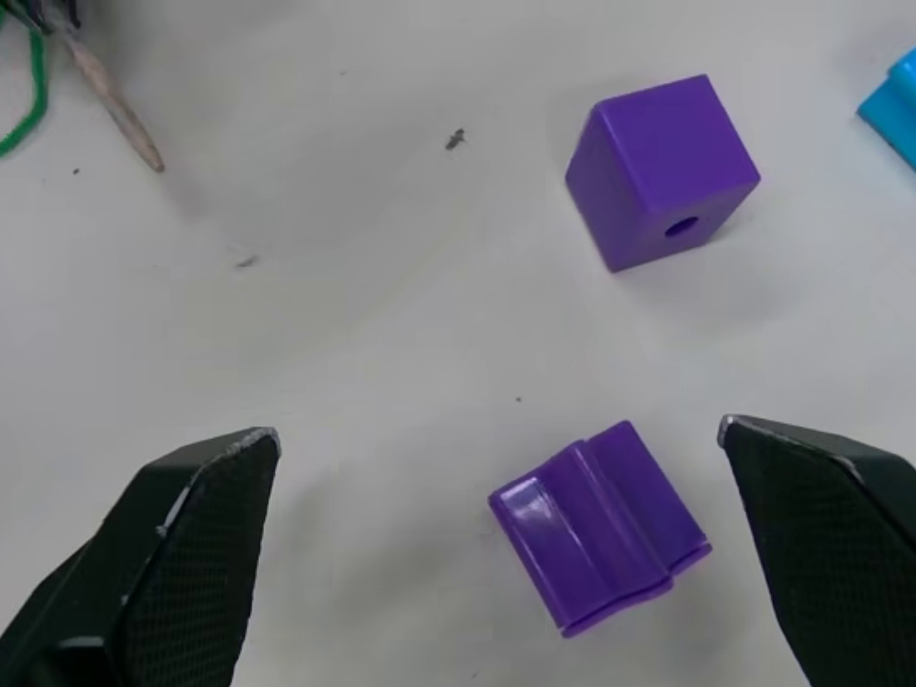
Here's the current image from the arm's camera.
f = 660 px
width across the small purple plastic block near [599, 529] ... 0.031 meters.
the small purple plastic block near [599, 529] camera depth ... 0.120 meters.
